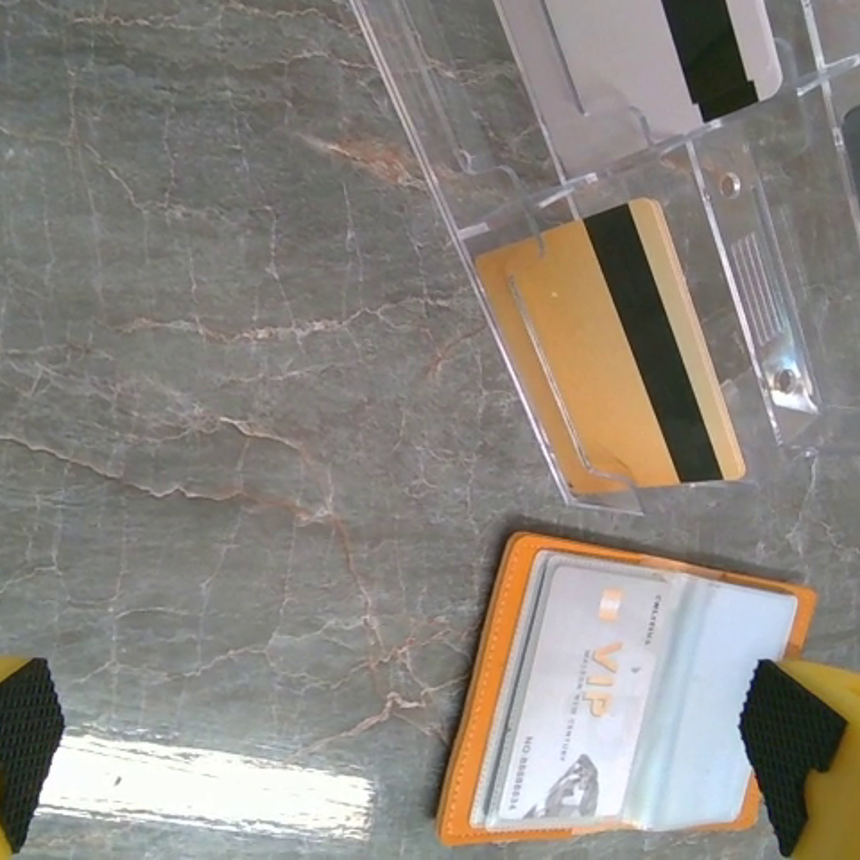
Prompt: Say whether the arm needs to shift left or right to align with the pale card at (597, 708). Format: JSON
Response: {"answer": "right"}

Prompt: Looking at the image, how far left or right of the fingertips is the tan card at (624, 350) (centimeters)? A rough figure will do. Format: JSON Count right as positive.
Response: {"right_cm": 6}

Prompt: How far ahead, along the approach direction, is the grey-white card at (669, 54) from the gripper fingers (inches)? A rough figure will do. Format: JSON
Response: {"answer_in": 5}

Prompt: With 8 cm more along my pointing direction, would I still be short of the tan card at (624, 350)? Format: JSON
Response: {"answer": true}

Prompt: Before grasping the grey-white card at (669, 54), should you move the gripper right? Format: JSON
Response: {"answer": true}

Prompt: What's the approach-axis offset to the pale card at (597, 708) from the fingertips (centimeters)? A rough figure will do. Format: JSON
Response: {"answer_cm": 11}

